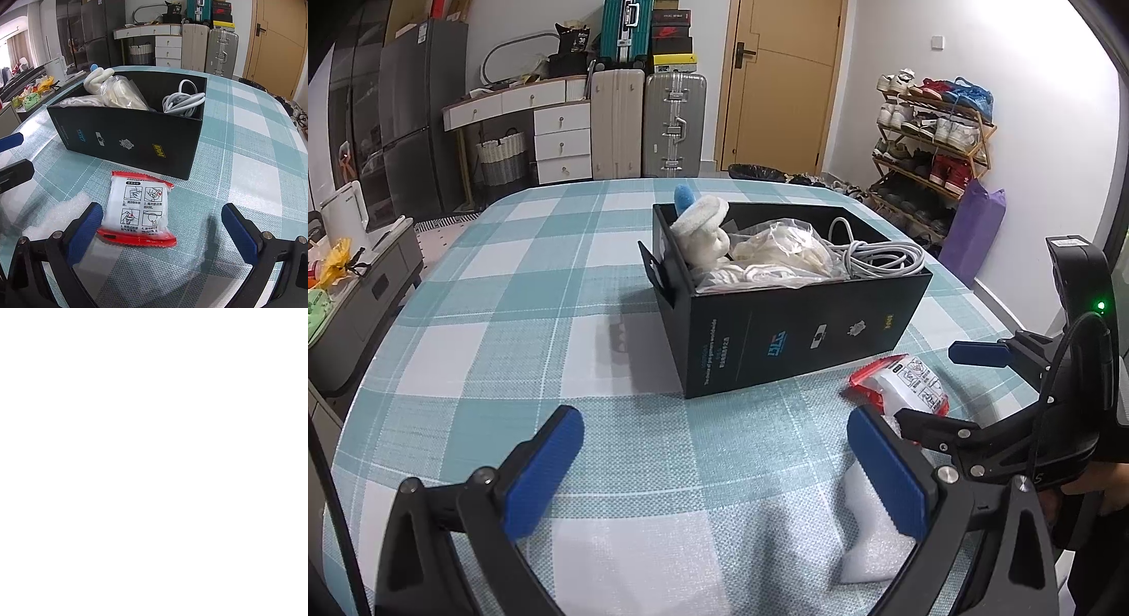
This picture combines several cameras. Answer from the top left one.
depth of the white plush toy at <95, 78>
(Unit: cm) Roughly is fine.
Answer:
17
depth of pixel <158, 43>
(Unit: cm) Roughly is fine.
Answer:
147
depth of the black box at <131, 137>
(Unit: cm) Roughly is fine.
Answer:
13
depth of pixel <174, 56>
(Unit: cm) Roughly is fine.
Answer:
153
